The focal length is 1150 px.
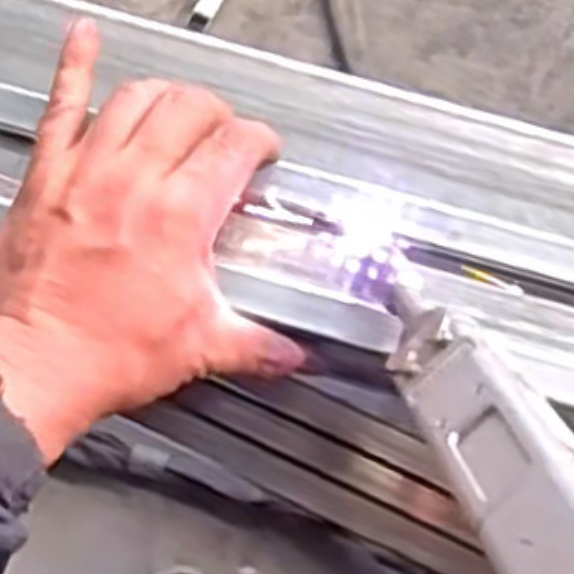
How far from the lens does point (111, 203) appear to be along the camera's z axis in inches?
17.76

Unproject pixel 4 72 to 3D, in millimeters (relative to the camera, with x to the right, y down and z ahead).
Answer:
(-147, -111, 582)

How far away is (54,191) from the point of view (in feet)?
1.509

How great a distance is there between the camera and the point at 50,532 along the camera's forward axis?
1369 millimetres

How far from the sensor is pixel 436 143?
590 millimetres

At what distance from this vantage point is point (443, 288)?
52.4 cm

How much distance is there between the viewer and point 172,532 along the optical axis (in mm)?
1377

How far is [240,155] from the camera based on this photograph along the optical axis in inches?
18.45

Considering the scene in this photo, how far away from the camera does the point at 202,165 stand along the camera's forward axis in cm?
46.5

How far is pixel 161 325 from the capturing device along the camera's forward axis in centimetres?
45.3

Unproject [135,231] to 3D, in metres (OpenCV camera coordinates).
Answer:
(-0.059, -0.022, 0.447)

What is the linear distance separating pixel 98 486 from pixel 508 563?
1.119 metres

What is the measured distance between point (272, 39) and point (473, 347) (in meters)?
1.122

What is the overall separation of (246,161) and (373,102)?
0.145 m

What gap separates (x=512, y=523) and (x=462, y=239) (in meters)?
0.206

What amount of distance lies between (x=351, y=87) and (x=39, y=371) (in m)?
0.245

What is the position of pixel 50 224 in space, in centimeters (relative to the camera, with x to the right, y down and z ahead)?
(-9.5, -2.5, 45.8)
